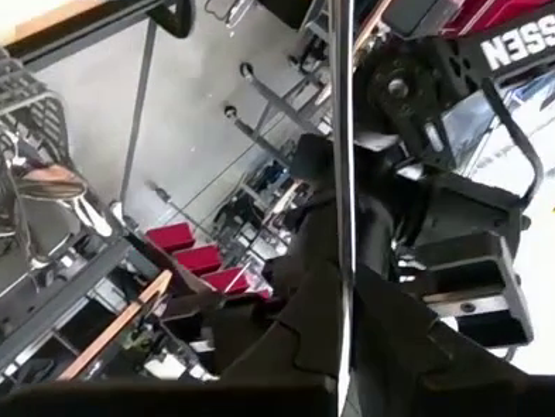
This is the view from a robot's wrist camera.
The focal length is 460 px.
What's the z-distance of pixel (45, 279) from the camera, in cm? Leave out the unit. 265.8
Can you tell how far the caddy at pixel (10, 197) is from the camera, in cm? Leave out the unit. 35.0
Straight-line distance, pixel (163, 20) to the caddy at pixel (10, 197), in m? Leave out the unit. 0.401
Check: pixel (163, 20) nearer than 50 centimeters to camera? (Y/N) N
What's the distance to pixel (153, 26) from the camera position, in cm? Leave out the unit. 229.9
